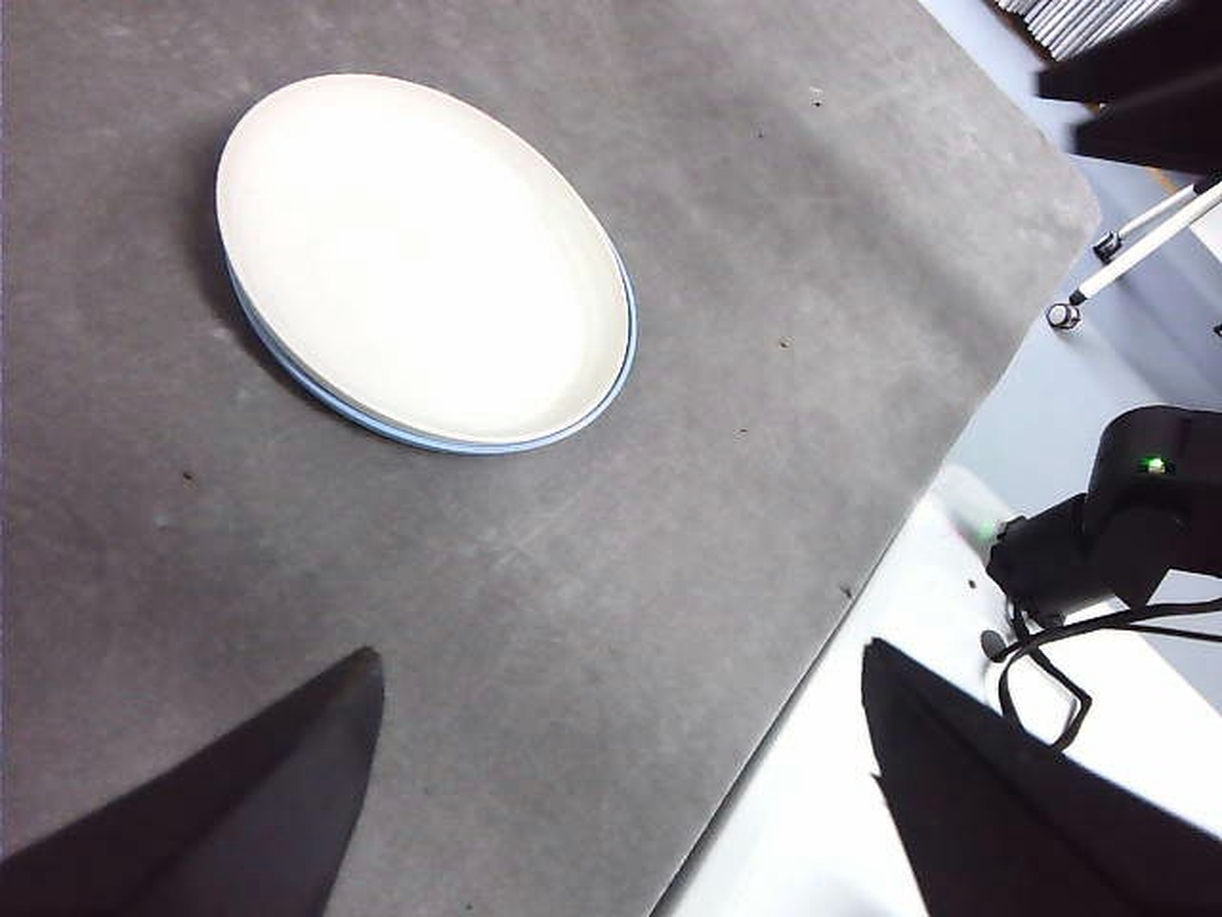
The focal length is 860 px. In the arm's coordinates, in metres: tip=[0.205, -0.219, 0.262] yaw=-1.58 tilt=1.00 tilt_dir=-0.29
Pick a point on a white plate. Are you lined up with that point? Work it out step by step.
White plate: at (419, 258)
Where the gripper would land if lowered straight down: (358, 889)
Offset right in the picture: about -0.021 m (measured in the arm's xy plane; from this camera angle, the point appears right of the landing spot)
Offset up in the picture: about 0.285 m
Picture right, in the arm's axes = (cos(yaw), sin(yaw)) = (cos(-1.58), sin(-1.58)) = (-0.009, -1.000)
Picture up, in the arm's axes = (-sin(yaw), cos(yaw)) = (1.000, -0.009)
Move = offset right * picture right + offset up * picture up = -0.021 * (-0.009, -1.000) + 0.285 * (1.000, -0.009) = (0.285, 0.018) m
New position = tip + move = (0.205, -0.219) + (0.285, 0.018) = (0.490, -0.201) m
Length of the move = sqrt(0.285^2 + 0.018^2) = 0.286 m
Lined up (within 0.02 m)? 0.286 >= 0.02, so no
